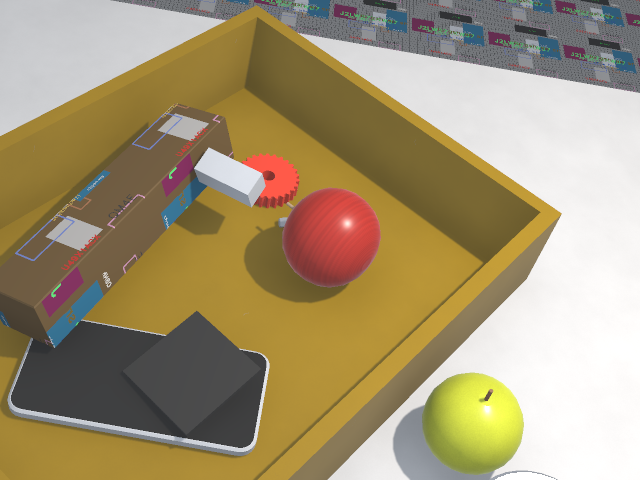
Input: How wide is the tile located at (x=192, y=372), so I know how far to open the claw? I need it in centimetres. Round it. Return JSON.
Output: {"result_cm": 6}
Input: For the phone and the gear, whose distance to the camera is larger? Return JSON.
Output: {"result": "gear"}
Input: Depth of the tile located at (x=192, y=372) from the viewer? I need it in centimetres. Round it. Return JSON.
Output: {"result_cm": 57}
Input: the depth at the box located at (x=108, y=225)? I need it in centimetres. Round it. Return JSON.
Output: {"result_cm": 59}
